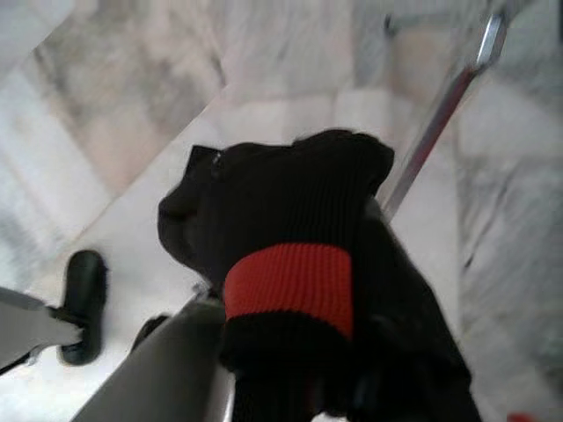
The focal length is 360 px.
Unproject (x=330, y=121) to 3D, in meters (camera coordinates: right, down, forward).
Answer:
(0.090, -0.164, 0.672)

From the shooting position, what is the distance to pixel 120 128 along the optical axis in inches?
25.95

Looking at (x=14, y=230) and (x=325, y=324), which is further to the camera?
(x=14, y=230)

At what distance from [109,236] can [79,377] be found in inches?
10.00

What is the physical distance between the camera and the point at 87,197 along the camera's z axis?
25.60 inches

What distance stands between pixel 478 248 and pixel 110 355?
2.301ft

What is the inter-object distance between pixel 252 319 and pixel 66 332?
0.60m

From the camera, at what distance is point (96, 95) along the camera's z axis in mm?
662

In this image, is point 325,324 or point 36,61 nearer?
point 325,324

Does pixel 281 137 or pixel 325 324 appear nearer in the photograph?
pixel 325 324

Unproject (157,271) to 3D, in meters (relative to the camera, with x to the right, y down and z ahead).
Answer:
(-0.226, 0.112, 0.645)

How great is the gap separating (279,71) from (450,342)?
66.0 centimetres

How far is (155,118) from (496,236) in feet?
2.23

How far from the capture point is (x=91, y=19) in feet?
2.20

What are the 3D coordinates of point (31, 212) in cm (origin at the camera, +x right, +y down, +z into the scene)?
(-45.7, 0.6, 64.7)

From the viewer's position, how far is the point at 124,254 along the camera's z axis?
645 mm

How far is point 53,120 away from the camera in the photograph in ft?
2.16

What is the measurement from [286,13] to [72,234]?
57.3 cm

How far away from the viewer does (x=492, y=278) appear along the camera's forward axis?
672 mm

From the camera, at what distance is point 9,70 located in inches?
26.05

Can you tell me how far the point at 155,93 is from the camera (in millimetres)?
665
